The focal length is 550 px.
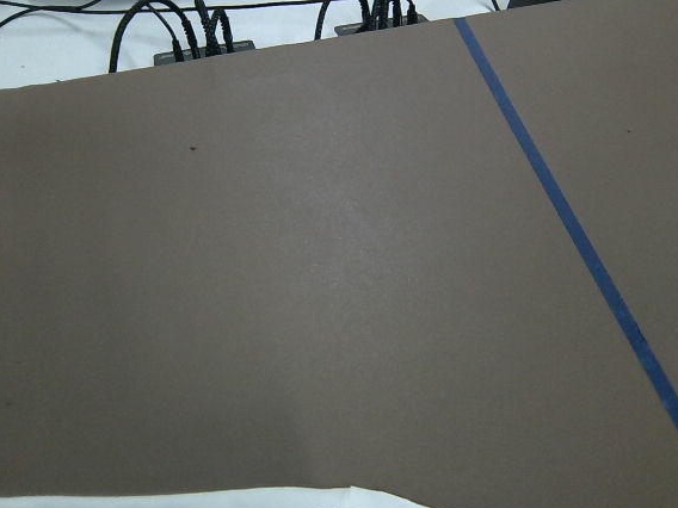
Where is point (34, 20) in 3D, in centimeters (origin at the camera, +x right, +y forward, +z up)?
(-30.5, 54.9, 23.4)

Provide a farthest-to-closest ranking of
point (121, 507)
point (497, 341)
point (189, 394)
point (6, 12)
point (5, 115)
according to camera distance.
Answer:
point (6, 12) → point (5, 115) → point (497, 341) → point (189, 394) → point (121, 507)

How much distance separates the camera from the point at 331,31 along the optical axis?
1.762ft

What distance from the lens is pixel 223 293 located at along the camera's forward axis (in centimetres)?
30.6

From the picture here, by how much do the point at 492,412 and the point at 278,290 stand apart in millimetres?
130

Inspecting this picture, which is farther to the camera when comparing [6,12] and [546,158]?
[6,12]

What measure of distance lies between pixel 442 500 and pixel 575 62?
12.77 inches

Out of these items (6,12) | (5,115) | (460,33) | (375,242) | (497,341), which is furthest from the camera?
(6,12)

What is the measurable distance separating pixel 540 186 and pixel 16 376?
1.041ft

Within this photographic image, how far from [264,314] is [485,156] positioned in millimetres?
178

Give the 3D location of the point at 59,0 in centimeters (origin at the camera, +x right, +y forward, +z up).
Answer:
(-28.8, 56.3, 26.1)

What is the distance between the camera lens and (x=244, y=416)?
0.275 metres

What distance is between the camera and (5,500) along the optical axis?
0.250 m

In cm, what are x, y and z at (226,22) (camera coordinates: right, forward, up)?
(-9.6, 46.8, 19.8)

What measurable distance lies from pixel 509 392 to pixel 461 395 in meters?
0.025

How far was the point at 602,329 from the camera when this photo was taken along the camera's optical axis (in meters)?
0.306

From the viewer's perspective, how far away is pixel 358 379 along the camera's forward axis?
11.28 inches

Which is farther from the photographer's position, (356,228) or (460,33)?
(460,33)

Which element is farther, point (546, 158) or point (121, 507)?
point (546, 158)

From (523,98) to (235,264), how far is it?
234 millimetres

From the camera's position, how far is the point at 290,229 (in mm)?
327

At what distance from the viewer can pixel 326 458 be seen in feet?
0.878

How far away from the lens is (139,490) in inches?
10.10
